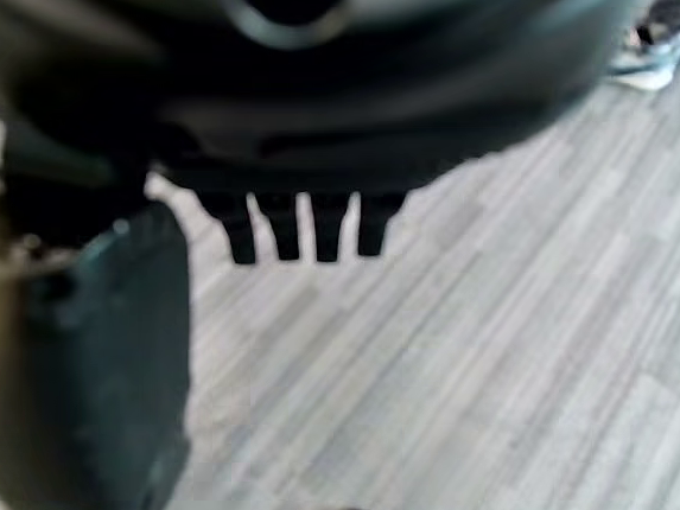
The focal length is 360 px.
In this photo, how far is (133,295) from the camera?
0.069m

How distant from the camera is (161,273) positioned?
7.8 centimetres

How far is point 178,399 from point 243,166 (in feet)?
0.212

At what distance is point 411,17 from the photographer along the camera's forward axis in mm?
44

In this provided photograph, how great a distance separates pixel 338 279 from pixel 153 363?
23.13 inches

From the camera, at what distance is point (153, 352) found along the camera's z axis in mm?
78

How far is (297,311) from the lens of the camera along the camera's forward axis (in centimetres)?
64.3

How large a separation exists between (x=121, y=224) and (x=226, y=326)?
61.5cm

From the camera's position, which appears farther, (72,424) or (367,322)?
(367,322)

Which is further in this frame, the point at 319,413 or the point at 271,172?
the point at 319,413

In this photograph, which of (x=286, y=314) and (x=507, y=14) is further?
(x=286, y=314)

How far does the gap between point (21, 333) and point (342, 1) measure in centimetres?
6.8

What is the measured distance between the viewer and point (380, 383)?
1.907 ft

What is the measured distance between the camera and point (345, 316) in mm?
634

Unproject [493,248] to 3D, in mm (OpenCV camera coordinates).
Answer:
(283, -11, 677)

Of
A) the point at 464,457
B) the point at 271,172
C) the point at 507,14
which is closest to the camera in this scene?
the point at 507,14

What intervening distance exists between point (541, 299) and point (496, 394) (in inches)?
7.39

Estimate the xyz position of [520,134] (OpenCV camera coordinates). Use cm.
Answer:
(2.9, -1.9, 6.0)

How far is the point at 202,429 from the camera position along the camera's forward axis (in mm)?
568

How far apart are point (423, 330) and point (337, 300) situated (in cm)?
15.7

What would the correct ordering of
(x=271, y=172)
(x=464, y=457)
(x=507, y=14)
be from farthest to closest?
1. (x=464, y=457)
2. (x=271, y=172)
3. (x=507, y=14)

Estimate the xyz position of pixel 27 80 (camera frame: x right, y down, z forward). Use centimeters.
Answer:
(-4.5, -2.5, 5.0)

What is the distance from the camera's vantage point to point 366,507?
1.659ft
